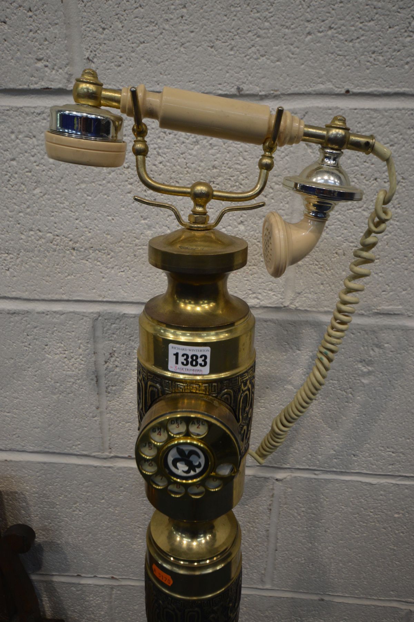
Tell me how far it is between the coiled telephone cord at 338,317 and the ivory handset grip at 213,115.
(A) 14.6 centimetres (B) 22.0 centimetres
-> (B)
Of point 413,177 and the ivory handset grip, which one is farther from the camera?
(A) the ivory handset grip (B) point 413,177
-> (B)
What depth does the camera see the rotary dial at?
(A) 47.7 centimetres (B) 27.6 centimetres
-> (A)
The coiled telephone cord at 338,317 vs the chrome earpiece cap at 86,122: how much deeper into the scene is the first?
(A) 10.9 centimetres (B) 6.0 centimetres (C) 1.9 centimetres (D) 3.3 centimetres
-> (A)
please estimate depth for point 200,111
(A) 78.9 centimetres (B) 44.9 centimetres
-> (B)
